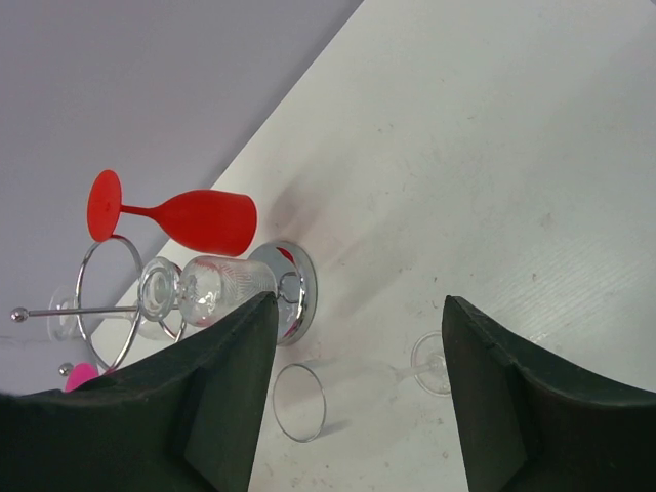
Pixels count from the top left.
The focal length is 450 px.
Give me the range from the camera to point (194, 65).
58.0 cm
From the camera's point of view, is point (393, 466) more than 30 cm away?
Yes
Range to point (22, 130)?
56.5 cm
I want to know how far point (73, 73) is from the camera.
52.8 cm
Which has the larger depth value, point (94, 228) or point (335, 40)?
Point (335, 40)
